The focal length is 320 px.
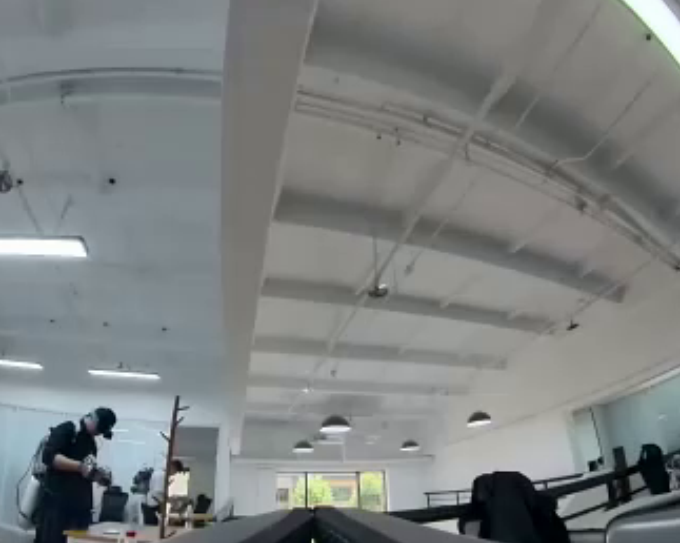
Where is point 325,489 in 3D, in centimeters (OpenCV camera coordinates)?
(-22.4, 407.3, 503.4)

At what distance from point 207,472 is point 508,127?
6483mm

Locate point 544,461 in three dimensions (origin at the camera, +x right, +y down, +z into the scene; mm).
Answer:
(4257, 3556, 5073)

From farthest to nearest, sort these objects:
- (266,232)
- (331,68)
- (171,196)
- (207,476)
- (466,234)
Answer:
(207,476) > (466,234) > (171,196) > (331,68) > (266,232)

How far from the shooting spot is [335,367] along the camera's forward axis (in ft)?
19.840

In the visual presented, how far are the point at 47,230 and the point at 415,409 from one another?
7292 millimetres

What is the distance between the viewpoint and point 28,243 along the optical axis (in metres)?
2.022

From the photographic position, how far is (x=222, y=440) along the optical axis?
497.0 centimetres

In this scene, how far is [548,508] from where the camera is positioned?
3.929ft

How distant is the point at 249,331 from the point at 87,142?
235.0 cm

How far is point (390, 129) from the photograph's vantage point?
96.67 inches

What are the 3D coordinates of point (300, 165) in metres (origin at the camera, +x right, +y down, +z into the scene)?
(-0.355, -0.989, 2.976)

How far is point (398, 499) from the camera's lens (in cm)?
520.3

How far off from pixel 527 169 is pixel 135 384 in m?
6.883

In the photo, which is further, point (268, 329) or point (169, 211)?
point (268, 329)

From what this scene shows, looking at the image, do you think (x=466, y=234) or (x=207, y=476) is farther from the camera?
(x=207, y=476)

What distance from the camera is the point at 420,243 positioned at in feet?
11.877

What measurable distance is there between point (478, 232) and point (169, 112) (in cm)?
339.5

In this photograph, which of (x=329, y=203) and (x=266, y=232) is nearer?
(x=266, y=232)

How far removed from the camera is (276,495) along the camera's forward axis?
15.607ft

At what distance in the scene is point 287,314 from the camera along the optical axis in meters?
5.035

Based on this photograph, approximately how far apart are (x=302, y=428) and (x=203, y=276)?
374.1cm

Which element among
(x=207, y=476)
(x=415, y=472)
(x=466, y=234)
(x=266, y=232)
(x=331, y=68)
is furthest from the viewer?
(x=415, y=472)
